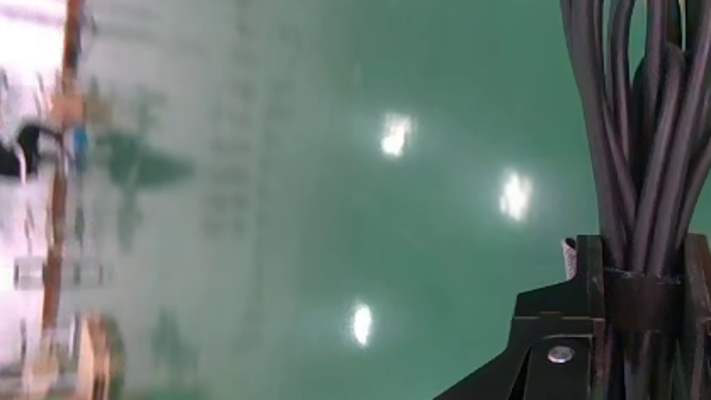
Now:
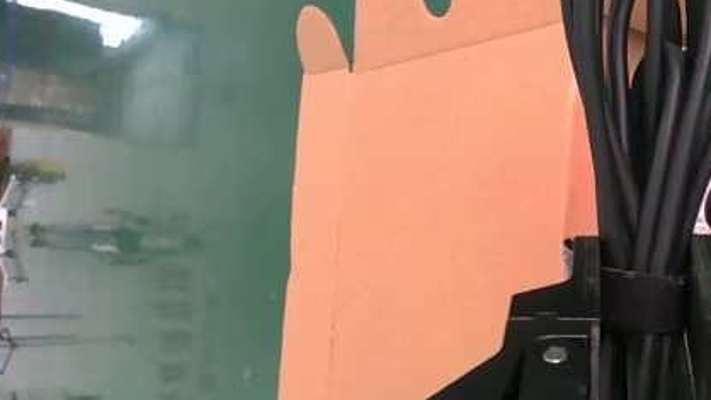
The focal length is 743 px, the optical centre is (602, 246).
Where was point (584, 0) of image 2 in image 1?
moved
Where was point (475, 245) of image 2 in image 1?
out of view
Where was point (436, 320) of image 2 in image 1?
out of view
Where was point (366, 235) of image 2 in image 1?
out of view
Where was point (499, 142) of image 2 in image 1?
out of view
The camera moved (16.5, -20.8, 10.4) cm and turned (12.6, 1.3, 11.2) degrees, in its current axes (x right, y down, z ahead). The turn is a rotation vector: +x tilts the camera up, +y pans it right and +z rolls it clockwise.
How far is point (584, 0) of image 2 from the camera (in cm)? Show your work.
In image 1: it moved, so can't triangulate
Depth by eye ~ 15.3 cm
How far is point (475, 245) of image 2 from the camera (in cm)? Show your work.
In image 1: out of view, so can't triangulate
Depth by eye ~ 32.9 cm
